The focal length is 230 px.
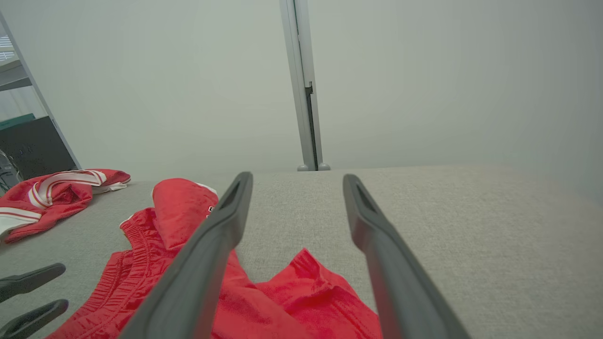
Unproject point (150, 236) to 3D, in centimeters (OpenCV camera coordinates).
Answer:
(-17.5, 8.1, 26.4)

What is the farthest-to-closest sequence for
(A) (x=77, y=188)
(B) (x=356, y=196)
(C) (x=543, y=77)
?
(C) (x=543, y=77) → (A) (x=77, y=188) → (B) (x=356, y=196)

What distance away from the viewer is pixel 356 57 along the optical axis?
59.0cm

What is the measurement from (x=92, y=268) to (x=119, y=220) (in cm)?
10.9

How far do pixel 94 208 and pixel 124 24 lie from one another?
563 millimetres

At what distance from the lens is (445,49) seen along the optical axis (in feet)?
1.787

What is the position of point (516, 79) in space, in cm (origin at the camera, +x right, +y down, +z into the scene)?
(53.3, -21.5, 54.1)

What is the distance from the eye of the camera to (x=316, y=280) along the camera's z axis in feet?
0.667

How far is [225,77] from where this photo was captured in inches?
26.54

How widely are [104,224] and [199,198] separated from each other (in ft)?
0.738

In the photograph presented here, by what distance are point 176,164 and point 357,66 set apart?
2.304 ft

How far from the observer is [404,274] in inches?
2.47

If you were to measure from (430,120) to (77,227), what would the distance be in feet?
2.665

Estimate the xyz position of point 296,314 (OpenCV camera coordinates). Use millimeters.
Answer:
(-4, 123, 188)

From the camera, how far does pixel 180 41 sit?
2.127 feet

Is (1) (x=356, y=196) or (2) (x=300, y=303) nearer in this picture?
(1) (x=356, y=196)

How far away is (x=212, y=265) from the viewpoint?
6.6 centimetres

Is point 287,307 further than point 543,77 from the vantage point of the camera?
No

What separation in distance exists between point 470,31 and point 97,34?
41.11 inches

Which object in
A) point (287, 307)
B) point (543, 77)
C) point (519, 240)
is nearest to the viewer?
point (287, 307)

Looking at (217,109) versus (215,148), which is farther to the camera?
(215,148)

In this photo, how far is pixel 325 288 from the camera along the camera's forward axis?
187 millimetres

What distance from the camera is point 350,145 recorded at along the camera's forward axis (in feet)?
2.293
